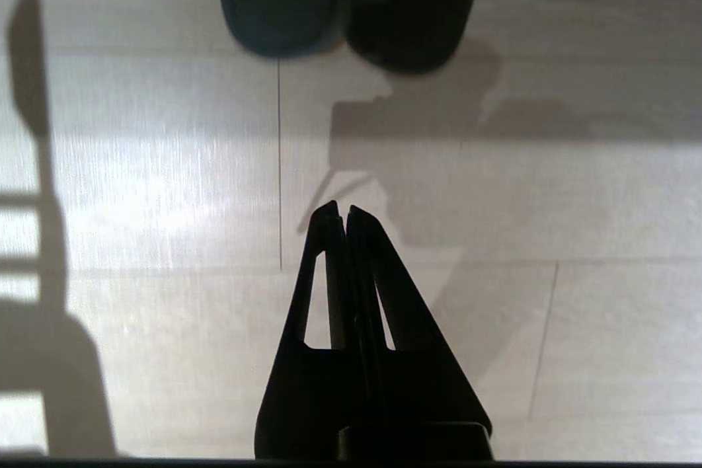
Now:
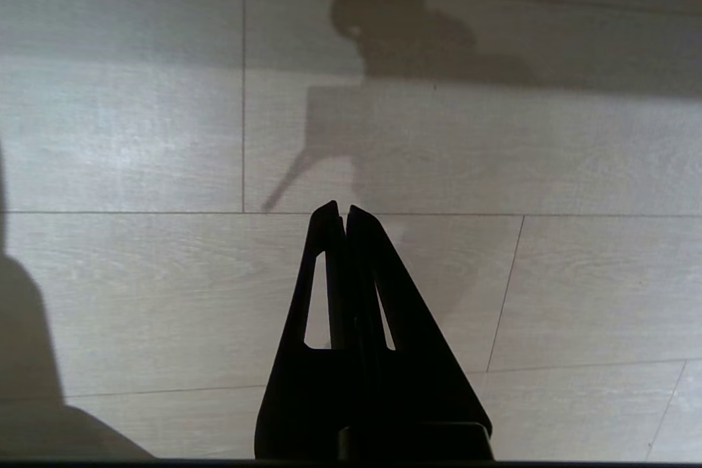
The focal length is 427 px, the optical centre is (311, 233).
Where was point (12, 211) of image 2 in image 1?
[72, 272]
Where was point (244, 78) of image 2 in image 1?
[280, 146]
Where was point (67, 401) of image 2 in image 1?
[118, 445]
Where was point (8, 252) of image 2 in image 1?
[68, 309]
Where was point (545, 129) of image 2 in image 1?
[574, 179]
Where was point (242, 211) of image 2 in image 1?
[280, 268]
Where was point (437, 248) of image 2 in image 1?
[470, 298]
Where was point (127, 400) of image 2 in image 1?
[173, 447]
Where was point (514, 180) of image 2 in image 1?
[545, 229]
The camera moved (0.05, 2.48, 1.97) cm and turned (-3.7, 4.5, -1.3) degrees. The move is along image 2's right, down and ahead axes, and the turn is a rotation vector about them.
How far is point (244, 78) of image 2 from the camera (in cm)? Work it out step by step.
In image 1: (280, 146)
Lens distortion: small
Corrected for the turn = (280, 146) rotated by (3.7, -4.5, 1.3) degrees = (248, 115)
Parallax in y = 115 − 78 = 37 px
Pixels from centre = 115 − 233 = -118 px
Depth = (focal length × move down − pixels from centre × move ahead) ÷ parallax = (427 × 2.48 − (-118) × 1.97) ÷ 37 = (1058.96 − (-232.46)) ÷ 37 = 1291.42 ÷ 37 = 34.9 cm
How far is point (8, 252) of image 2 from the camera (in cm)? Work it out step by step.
In image 1: (68, 309)
Lens distortion: small
Corrected for the turn = (68, 309) rotated by (3.7, -4.5, 1.3) degrees = (23, 278)
Parallax in y = 278 − 252 = 26 px
Pixels from centre = 278 − 233 = 45 px
Depth = (focal length × move down − pixels from centre × move ahead) ÷ parallax = (427 × 2.48 − 45 × 1.97) ÷ 26 = (1058.96 − 88.65) ÷ 26 = 970.31 ÷ 26 = 37.3 cm
